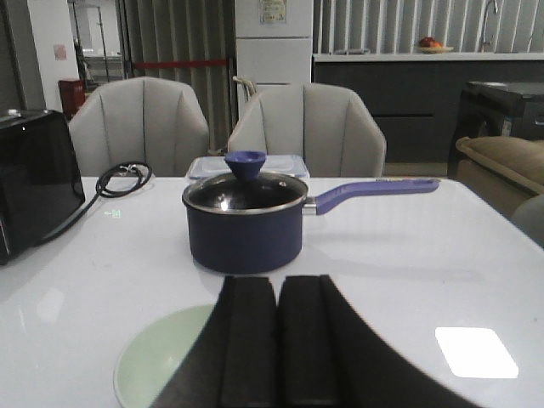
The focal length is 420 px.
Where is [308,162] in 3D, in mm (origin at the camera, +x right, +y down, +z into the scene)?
(132, -104, 1389)

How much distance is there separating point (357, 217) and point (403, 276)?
0.201 metres

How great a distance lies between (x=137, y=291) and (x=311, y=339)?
464mm

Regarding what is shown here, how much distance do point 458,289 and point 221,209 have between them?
0.307 meters

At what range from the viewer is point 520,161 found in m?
1.384

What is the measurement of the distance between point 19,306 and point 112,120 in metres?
1.153

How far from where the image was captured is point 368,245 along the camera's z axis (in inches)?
24.76

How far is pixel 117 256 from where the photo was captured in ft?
1.964

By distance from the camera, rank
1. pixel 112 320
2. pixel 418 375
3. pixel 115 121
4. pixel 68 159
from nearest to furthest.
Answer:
pixel 418 375
pixel 112 320
pixel 68 159
pixel 115 121

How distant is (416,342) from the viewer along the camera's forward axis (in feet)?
1.387

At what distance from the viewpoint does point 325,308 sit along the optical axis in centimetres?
9.9

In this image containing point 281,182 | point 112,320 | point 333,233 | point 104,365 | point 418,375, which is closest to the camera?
point 418,375

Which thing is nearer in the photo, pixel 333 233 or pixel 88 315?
pixel 88 315

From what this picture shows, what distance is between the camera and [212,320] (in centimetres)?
9.2

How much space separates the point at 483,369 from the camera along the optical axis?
388mm

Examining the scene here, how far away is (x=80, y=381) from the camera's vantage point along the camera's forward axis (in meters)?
0.376

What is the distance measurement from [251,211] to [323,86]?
3.291 feet

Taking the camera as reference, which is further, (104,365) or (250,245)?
(250,245)

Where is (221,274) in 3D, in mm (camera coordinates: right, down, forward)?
(-63, 105, 551)

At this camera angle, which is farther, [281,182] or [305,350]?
[281,182]

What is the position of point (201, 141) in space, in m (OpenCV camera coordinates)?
(-0.242, -0.187, 1.486)

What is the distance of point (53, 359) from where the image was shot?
402mm

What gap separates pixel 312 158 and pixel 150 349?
1.078m
